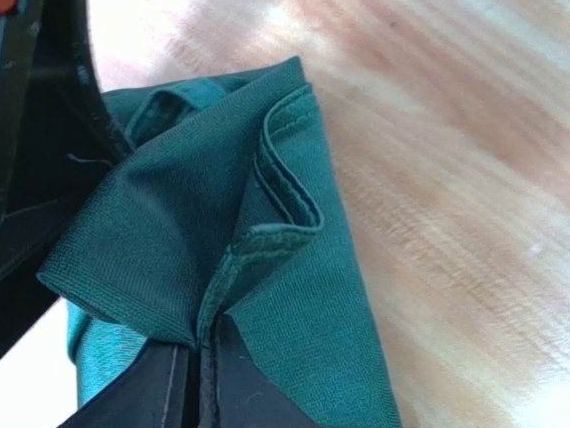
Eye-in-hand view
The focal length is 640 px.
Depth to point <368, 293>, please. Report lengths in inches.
6.6 inches.
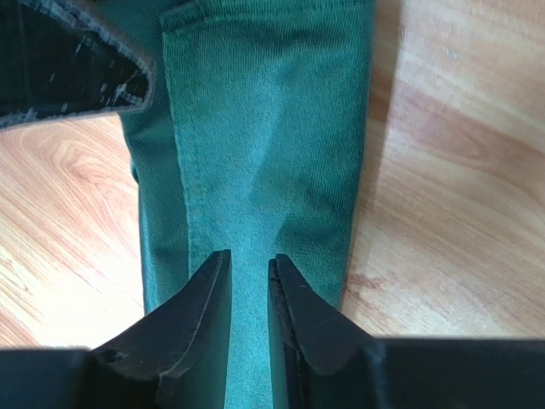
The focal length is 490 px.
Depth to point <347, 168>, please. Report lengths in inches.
6.2 inches.
